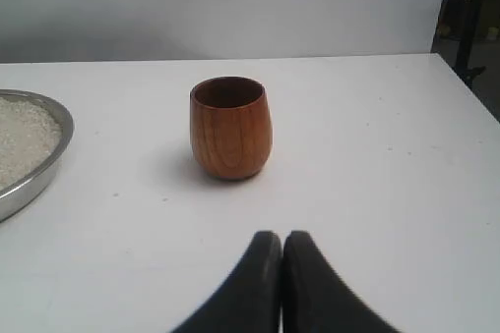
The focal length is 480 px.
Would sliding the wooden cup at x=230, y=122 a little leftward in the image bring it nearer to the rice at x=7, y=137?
Yes
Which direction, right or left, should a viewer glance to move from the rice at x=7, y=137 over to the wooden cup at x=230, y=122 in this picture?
Right
